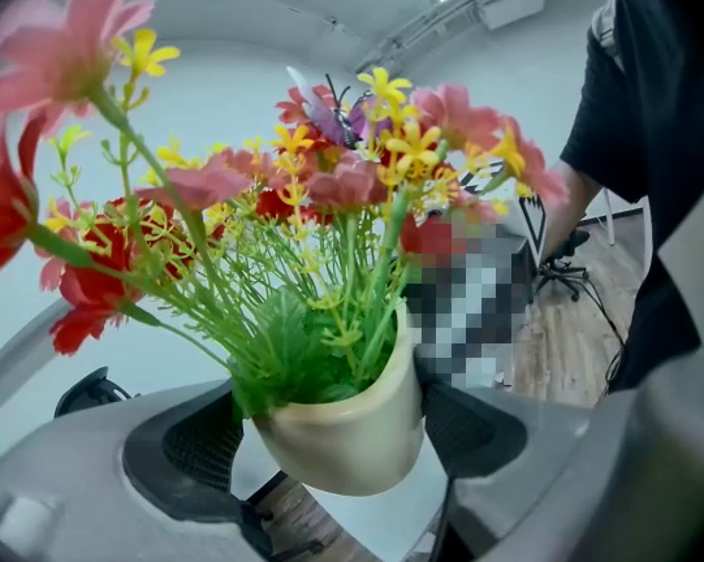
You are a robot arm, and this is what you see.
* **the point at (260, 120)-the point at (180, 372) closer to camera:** The point at (180, 372).
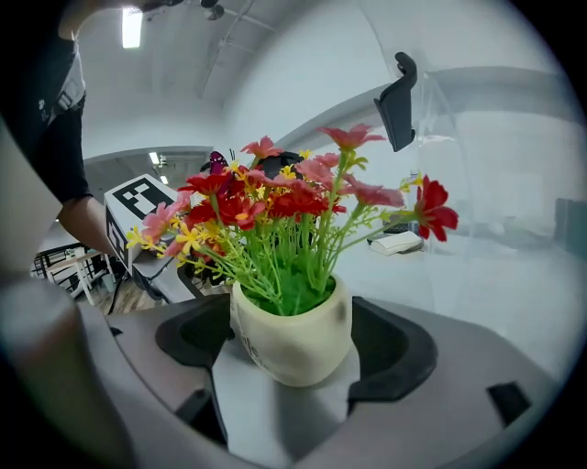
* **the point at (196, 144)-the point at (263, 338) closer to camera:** The point at (263, 338).
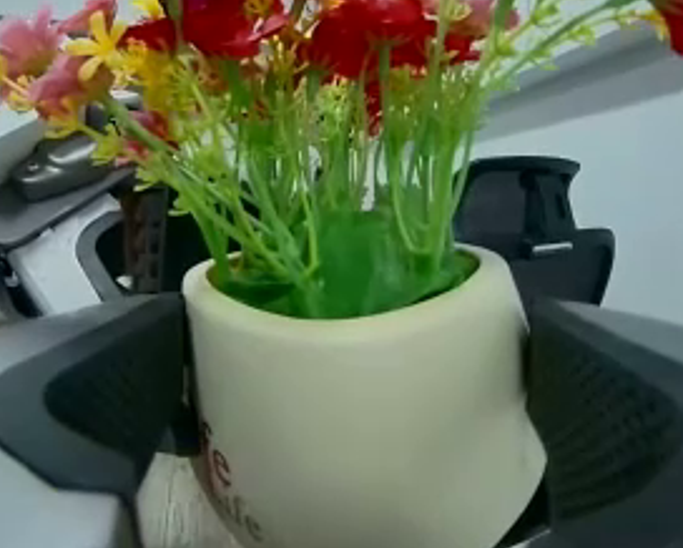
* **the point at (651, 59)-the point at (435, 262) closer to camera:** The point at (435, 262).
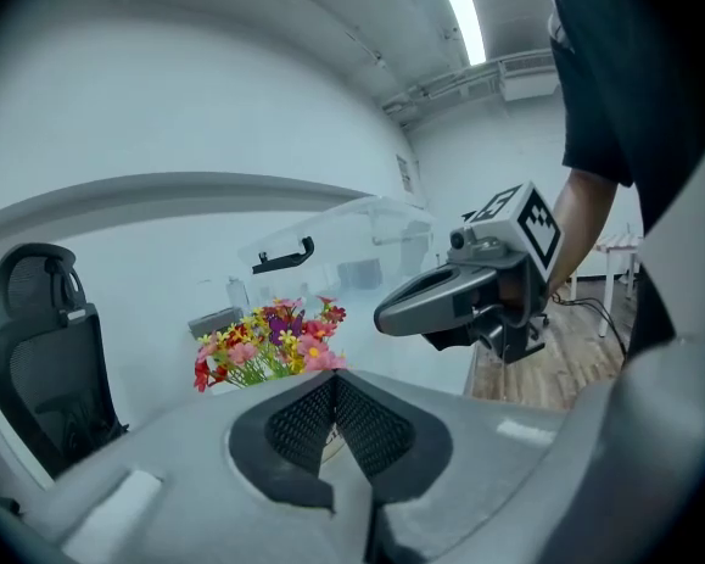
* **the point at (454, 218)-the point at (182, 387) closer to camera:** The point at (182, 387).
